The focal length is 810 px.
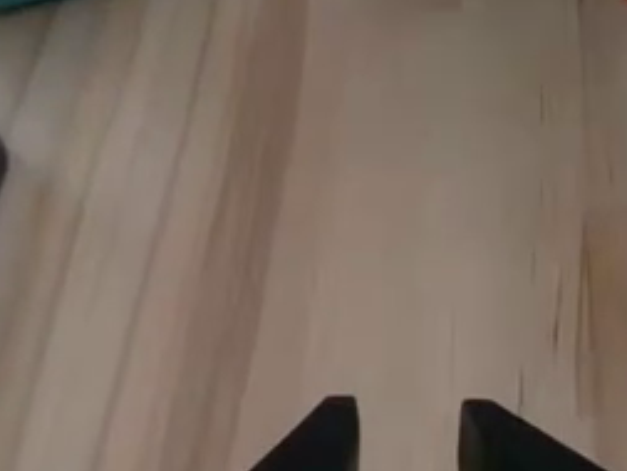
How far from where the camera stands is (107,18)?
0.406m

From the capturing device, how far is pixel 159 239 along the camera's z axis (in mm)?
318

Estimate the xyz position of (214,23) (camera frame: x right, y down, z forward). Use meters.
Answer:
(-0.045, -0.096, 0.379)

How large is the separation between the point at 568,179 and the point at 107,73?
21.9 cm

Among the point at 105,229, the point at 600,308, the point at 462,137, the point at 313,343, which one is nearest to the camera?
the point at 600,308

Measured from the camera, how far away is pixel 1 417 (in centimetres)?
29.5

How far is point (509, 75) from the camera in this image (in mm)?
309

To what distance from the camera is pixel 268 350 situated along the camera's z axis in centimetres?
27.6

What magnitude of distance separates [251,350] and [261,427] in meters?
0.029

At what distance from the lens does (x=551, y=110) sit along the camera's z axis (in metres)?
0.294

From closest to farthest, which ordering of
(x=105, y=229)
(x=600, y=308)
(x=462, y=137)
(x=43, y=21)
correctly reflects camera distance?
(x=600, y=308)
(x=462, y=137)
(x=105, y=229)
(x=43, y=21)

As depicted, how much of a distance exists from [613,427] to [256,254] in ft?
0.458

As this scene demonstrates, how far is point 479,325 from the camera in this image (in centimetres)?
25.6

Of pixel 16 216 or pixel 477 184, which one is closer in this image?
pixel 477 184

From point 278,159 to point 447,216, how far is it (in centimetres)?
7.6

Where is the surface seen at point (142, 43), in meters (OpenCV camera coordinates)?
(-0.079, -0.089, 0.388)

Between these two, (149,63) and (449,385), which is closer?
(449,385)

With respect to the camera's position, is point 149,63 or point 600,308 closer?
point 600,308

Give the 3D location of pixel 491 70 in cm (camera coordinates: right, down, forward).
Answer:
(6.9, -6.3, 31.3)

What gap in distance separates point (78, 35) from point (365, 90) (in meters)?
0.161

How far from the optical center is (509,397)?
24.0cm

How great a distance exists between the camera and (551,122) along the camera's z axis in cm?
29.1

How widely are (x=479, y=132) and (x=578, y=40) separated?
0.178 feet
